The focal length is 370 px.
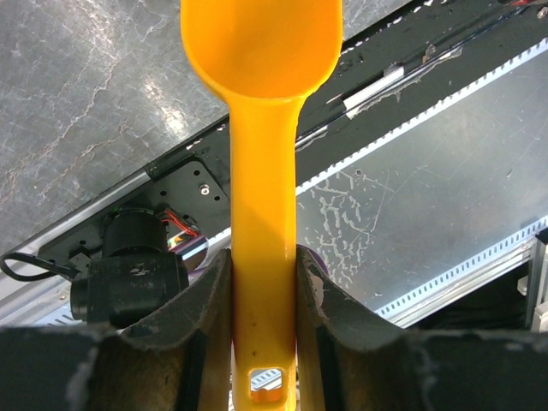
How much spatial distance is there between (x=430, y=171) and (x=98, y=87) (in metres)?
0.40

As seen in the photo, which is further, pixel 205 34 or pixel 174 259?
pixel 174 259

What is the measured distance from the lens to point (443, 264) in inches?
25.18

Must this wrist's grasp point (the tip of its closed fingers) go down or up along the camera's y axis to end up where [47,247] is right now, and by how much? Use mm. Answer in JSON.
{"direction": "down", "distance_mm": 24}

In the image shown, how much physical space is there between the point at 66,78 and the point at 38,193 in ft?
0.39

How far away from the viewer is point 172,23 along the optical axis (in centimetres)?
29.2

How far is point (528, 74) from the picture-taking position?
0.44 meters

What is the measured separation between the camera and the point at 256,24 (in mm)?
135

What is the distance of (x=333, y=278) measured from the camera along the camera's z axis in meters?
0.56

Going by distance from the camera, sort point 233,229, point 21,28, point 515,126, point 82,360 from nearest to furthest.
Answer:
point 82,360 → point 233,229 → point 21,28 → point 515,126

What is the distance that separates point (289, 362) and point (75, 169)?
0.982 ft

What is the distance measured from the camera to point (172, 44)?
301mm

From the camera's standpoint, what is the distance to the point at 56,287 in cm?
41.4

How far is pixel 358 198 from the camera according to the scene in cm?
47.3

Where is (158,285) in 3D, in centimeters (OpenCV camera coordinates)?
(-8.7, 6.1, 27.9)

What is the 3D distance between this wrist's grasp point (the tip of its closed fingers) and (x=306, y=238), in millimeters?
345

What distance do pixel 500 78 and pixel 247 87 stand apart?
414 millimetres

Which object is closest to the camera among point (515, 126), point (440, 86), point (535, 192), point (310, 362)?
point (310, 362)

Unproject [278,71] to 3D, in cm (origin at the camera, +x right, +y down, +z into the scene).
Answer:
(0.2, -4.8, 13.3)

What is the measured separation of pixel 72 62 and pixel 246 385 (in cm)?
28.0

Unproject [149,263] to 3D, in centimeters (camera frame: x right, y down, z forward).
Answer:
(-9.8, 4.6, 29.0)

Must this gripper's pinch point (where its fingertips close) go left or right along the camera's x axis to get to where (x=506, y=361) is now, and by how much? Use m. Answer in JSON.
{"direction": "right", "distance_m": 0.024}

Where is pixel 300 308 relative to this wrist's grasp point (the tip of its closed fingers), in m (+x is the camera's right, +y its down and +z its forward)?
(0.011, 0.010, -0.044)

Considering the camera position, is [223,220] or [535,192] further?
[535,192]

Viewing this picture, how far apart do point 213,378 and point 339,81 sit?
0.34m

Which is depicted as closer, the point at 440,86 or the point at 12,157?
the point at 12,157

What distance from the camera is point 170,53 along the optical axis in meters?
0.30
